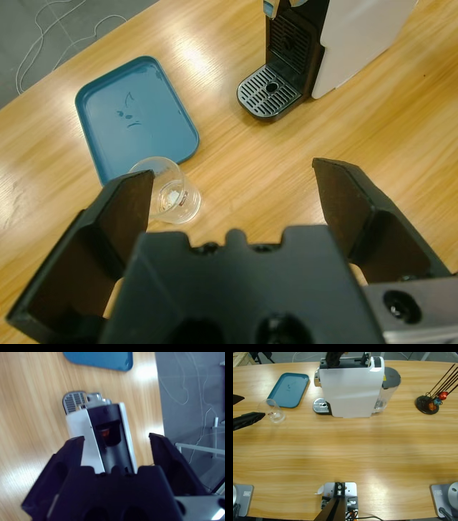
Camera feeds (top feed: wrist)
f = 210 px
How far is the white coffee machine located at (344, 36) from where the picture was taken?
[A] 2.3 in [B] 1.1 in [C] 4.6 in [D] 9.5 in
[D]

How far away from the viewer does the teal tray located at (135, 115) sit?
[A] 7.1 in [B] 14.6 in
[B]

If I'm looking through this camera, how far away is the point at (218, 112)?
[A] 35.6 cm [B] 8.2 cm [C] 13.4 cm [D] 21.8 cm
[A]

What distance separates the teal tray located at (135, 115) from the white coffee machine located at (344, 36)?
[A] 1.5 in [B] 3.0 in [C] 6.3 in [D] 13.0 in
[D]

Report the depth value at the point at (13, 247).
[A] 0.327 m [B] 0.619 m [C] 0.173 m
[A]

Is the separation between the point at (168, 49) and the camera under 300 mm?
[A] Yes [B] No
[B]

